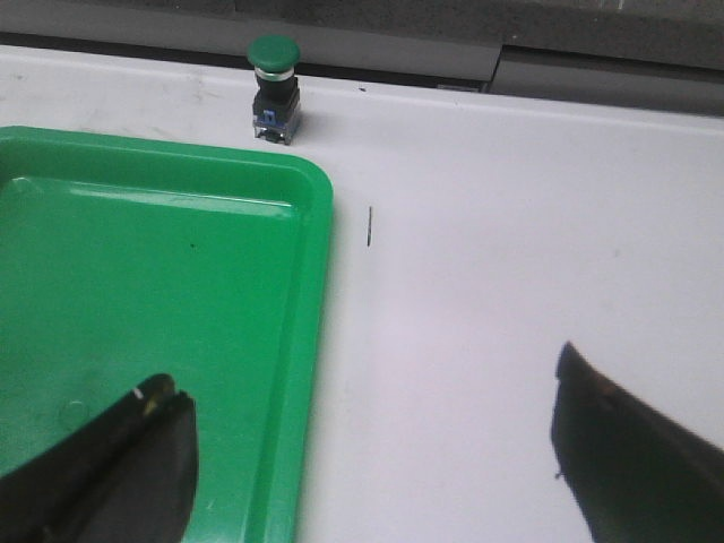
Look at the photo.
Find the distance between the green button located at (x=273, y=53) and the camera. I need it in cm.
40.5 centimetres.

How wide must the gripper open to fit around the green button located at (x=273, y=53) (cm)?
3.7 centimetres.

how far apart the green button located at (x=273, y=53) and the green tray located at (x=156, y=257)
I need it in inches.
6.6 inches.

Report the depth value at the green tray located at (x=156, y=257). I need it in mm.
380 millimetres.

